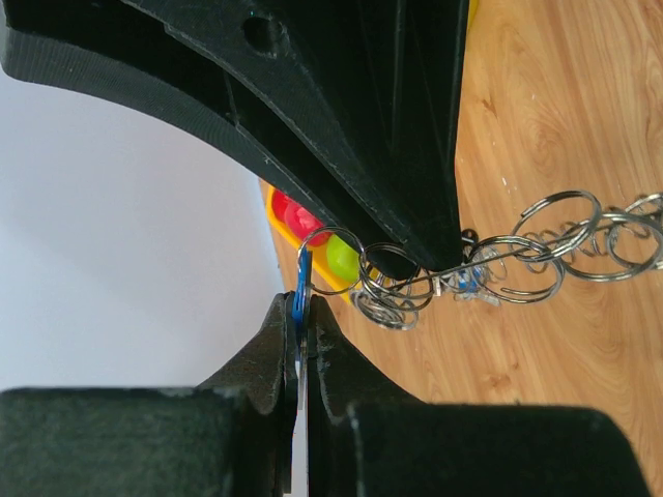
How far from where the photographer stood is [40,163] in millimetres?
687

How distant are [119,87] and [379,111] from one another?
0.061 metres

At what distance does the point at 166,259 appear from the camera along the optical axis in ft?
2.499

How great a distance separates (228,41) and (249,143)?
0.100 ft

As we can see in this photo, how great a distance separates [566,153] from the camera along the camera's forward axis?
38.9cm

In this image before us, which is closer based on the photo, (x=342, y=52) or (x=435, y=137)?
(x=342, y=52)

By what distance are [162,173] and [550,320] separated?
2.151 feet

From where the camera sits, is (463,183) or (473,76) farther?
(463,183)

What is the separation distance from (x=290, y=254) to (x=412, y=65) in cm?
69.4

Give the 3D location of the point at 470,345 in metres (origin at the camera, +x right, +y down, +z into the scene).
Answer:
(0.153, 0.107, 0.502)

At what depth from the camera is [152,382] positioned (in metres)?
0.711

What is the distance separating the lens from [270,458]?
0.052 m

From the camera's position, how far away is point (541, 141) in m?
0.405

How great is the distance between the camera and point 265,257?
860mm

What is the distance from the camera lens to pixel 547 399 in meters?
0.437

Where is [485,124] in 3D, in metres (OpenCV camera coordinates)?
(0.150, -0.121, 0.447)

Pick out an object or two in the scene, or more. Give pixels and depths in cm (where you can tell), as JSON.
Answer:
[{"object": "keyring", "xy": [481, 275]}, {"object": "desk", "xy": [605, 398], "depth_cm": 39.3}]

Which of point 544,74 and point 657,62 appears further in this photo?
point 544,74
